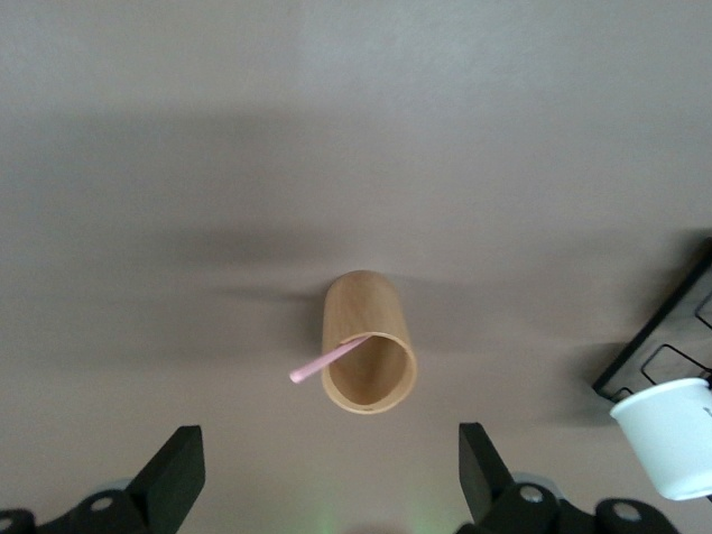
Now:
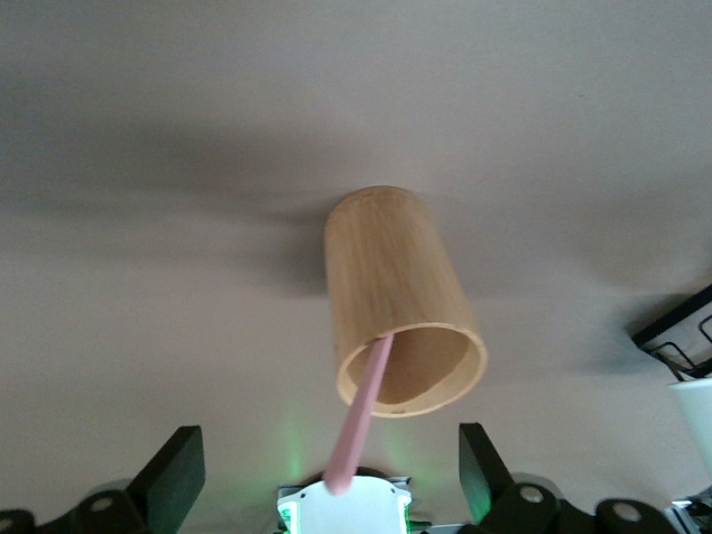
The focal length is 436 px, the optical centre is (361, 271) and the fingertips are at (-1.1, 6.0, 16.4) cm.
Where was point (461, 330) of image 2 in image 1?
[391, 337]
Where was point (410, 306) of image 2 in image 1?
[361, 326]
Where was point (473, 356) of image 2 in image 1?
[409, 361]
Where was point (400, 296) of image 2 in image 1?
[356, 322]
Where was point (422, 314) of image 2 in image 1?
[366, 328]
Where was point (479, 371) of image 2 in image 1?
[412, 369]
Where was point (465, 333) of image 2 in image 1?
[394, 340]
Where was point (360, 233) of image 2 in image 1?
[340, 296]
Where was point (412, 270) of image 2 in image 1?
[366, 309]
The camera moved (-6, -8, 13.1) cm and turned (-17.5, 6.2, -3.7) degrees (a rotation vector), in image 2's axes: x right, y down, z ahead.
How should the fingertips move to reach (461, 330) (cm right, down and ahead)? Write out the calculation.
Match in image 1: (391, 337)
Lens distortion: small
Corrected for the turn = (391, 337) rotated by (17.5, -6.2, 3.7) degrees = (343, 203)
Disparity in y = 203 - 330 = -127 px
Pixels from centre = 203 - 271 = -68 px
Depth = (focal length × move down - pixels from centre × move ahead) / disparity = (436 × (-8) - (-68) × 13.1) / (-127) = (-3488 - (-890.8)) / (-127) = -2597.2 / (-127) = 20.5 cm
Right of the camera = (x - centre x) × depth / focal length = (461 - 361) × 20.5 / 436 = 4.7 cm
Down from the camera = (y - centre y) × depth / focal length = (330 - 271) × 20.5 / 436 = 2.8 cm
From the fingertips = (right, down, depth) - fingertips = (4.7, 2.8, 20.5) - (-1.1, 6.0, 16.4) = (5.8, -3.2, 4.1) cm
Is that point where the fingertips would close? no
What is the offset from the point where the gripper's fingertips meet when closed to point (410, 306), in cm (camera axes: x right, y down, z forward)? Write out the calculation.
Match in image 1: (361, 326)
Lens distortion: small
Corrected for the turn = (361, 326) rotated by (17.5, -6.2, 3.7) degrees = (314, 190)
Disparity in y = 190 - 306 = -116 px
Pixels from centre = 190 - 271 = -81 px
Depth = (focal length × move down - pixels from centre × move ahead) / disparity = (436 × (-8) - (-81) × 13.1) / (-116) = (-3488 - (-1061.1)) / (-116) = -2426.9 / (-116) = 20.9 cm
Right of the camera = (x - centre x) × depth / focal length = (410 - 361) × 20.9 / 436 = 2.3 cm
Down from the camera = (y - centre y) × depth / focal length = (306 - 271) × 20.9 / 436 = 1.7 cm
From the fingertips = (right, down, depth) - fingertips = (2.3, 1.7, 20.9) - (-1.1, 6.0, 16.4) = (3.4, -4.3, 4.5) cm
Is that point where the fingertips would close? no
